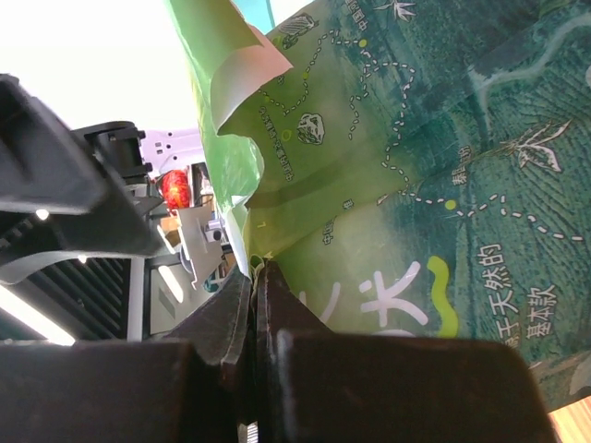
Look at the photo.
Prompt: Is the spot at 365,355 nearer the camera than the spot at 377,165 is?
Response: Yes

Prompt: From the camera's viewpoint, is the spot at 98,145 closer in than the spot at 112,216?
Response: No

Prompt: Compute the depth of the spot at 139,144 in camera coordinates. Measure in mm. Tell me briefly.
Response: 537 millimeters or so.

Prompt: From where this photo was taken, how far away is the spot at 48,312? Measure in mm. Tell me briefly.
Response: Depth: 2620 millimeters.

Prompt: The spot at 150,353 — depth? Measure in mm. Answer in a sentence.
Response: I'd say 33 millimeters.

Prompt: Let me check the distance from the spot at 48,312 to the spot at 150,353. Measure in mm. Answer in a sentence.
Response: It comes to 3175 millimeters.

